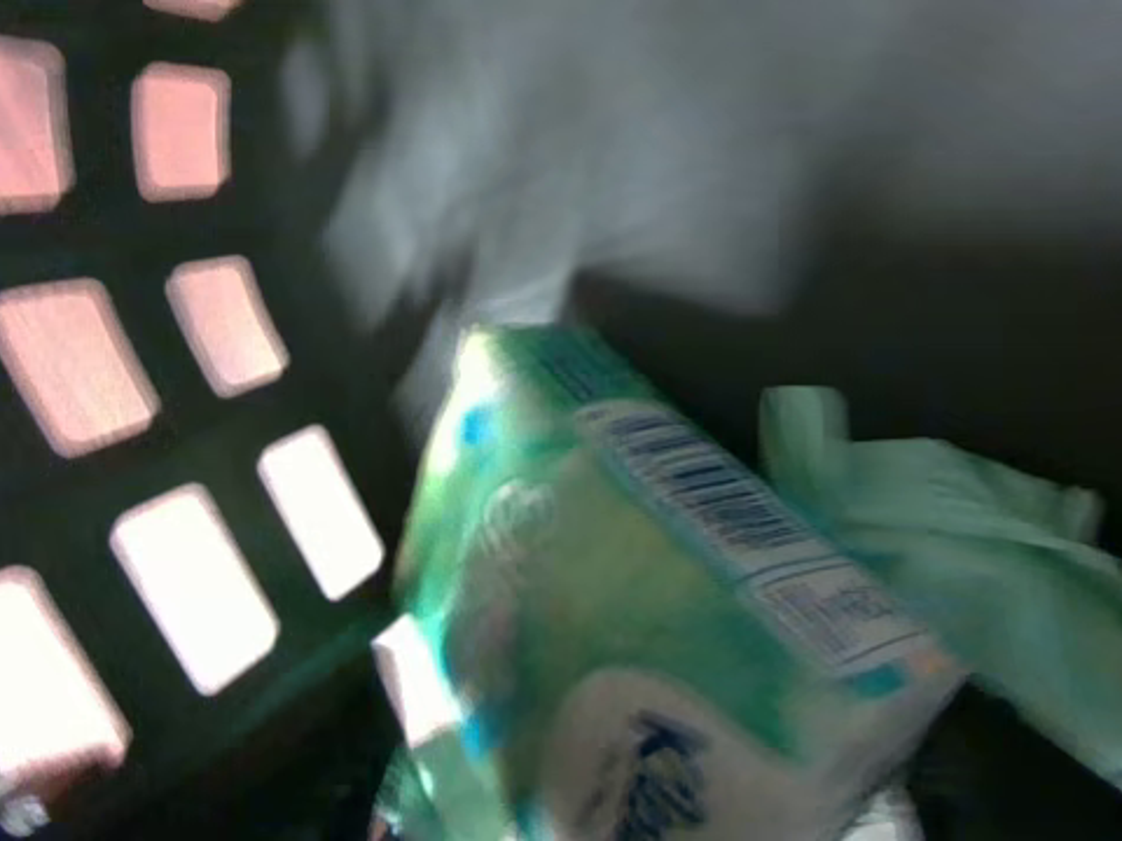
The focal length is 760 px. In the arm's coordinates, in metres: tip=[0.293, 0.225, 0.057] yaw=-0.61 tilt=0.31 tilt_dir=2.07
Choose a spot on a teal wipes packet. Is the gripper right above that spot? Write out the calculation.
Teal wipes packet: pixel (667, 678)
Where the gripper would land: (627, 690)
Offset right in the picture ≈ 0.009 m
Offset up in the picture ≈ 0.015 m
Picture right, in the arm's axes = (cos(yaw), sin(yaw)) = (cos(-0.61), sin(-0.61)) = (0.820, -0.573)
Picture up, in the arm's axes = (-sin(yaw), cos(yaw)) = (0.573, 0.820)
Move = offset right × picture right + offset up × picture up = 0.009 × (0.820, -0.573) + 0.015 × (0.573, 0.820) = (0.016, 0.007) m
Target = tip + move = (0.293, 0.225) + (0.016, 0.007) = (0.309, 0.232) m
Distance to move = √(0.016² + 0.007²) = 0.017 m
Lined up (within 0.02 m)? 0.017 < 0.02, so yes
